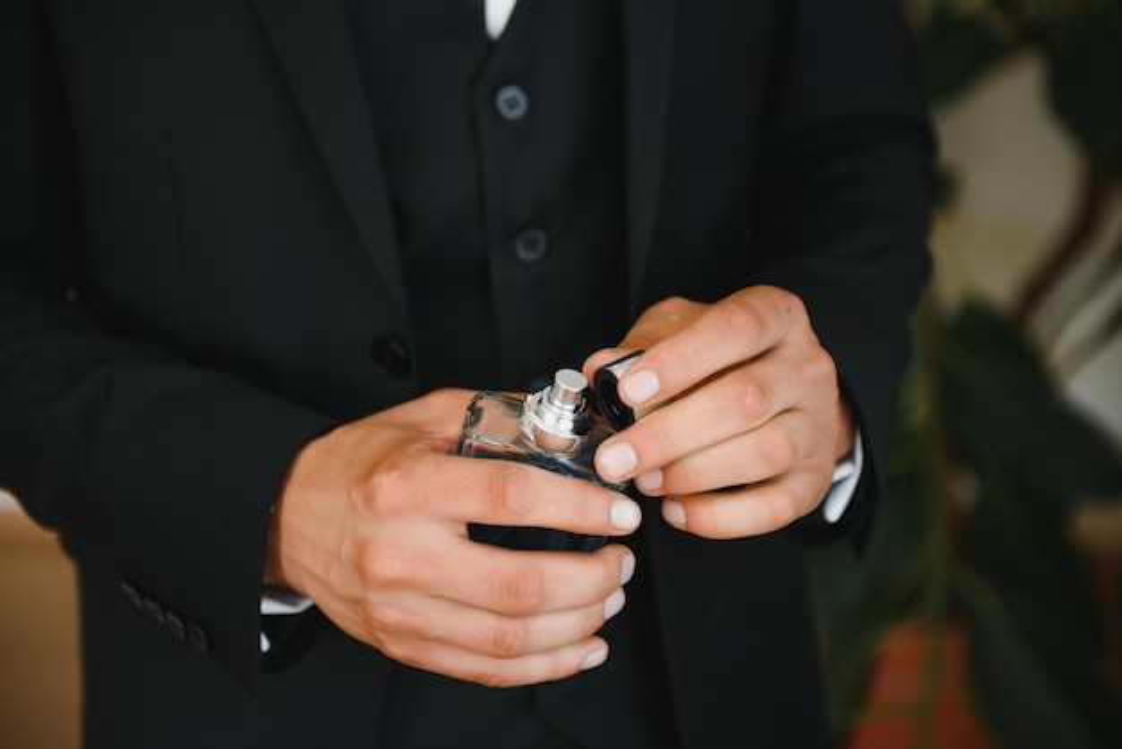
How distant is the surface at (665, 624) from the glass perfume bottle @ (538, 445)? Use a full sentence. A straight line from the glass perfume bottle @ (538, 445) to the surface at (665, 624) would be 23.2 cm long.
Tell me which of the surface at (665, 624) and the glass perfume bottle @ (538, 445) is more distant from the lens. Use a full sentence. Checking the surface at (665, 624) against the glass perfume bottle @ (538, 445), the farther from the camera turns out to be the surface at (665, 624).
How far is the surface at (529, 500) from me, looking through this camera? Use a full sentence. Along the camera's viewing axis, the surface at (529, 500) is 65.5 cm out.
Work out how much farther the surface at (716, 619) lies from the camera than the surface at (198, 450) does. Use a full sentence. With the surface at (198, 450) set to zero depth, the surface at (716, 619) sits at 15.4 cm.
